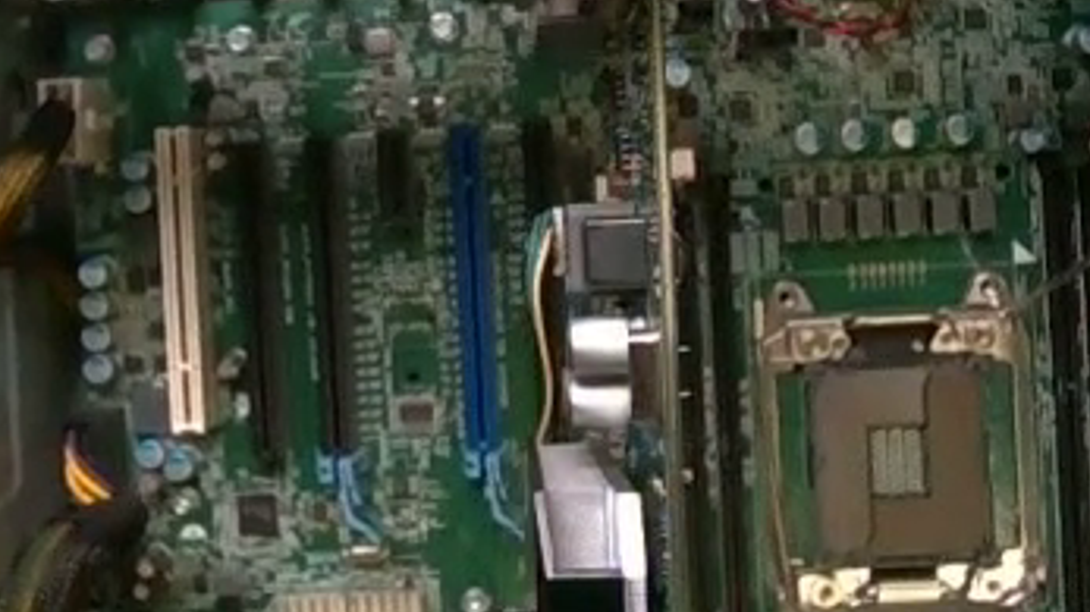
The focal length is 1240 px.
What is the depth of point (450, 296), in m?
0.35
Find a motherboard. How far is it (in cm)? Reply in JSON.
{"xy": [947, 274], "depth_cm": 34.5}
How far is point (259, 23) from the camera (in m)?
0.36
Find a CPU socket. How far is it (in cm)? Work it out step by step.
Position in the image: (896, 437)
Edge pixels: (763, 463), (1033, 448)
Apparent size = √((1033 - 763)² + (463 - 448)²) = 270 px
True size ≈ 7.5 cm
Distance from the camera = focal length × true size / apparent size = 1240 × 7.5 / 270 = 34.4 cm
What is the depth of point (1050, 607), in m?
0.34
